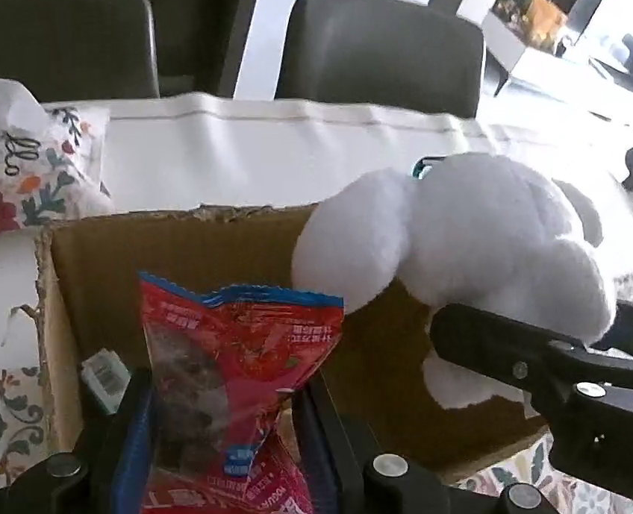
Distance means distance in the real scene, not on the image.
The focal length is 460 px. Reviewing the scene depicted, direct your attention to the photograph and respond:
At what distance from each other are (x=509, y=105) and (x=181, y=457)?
2.762 metres

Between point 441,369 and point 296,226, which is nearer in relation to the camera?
point 441,369

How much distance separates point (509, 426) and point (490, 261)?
0.426 feet

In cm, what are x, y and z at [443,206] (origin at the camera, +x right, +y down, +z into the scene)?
(4.0, -1.6, 13.9)

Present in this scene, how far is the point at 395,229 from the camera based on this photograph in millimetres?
132

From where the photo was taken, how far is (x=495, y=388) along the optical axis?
140 millimetres

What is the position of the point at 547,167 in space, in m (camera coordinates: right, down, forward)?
(0.381, -0.142, 0.670)

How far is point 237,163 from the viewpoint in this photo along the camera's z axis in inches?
17.42

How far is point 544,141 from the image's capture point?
0.721 metres

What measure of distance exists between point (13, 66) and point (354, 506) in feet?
1.630

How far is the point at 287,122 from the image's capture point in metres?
0.503

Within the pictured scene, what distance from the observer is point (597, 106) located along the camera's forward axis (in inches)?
106.50

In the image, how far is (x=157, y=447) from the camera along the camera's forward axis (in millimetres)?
102

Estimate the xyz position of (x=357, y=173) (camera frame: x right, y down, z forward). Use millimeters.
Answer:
(46, -90, 493)

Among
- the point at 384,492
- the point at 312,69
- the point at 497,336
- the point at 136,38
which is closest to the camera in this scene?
the point at 384,492

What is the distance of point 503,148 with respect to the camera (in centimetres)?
64.7

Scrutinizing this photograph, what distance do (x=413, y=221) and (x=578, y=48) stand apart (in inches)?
126.42

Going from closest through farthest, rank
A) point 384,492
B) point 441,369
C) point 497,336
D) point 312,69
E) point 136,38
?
point 384,492 → point 497,336 → point 441,369 → point 136,38 → point 312,69

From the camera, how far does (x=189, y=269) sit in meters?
0.237

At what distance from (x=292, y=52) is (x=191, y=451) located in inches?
20.86

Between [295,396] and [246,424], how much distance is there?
15 millimetres

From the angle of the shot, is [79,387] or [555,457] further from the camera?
[79,387]

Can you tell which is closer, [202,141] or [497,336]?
[497,336]
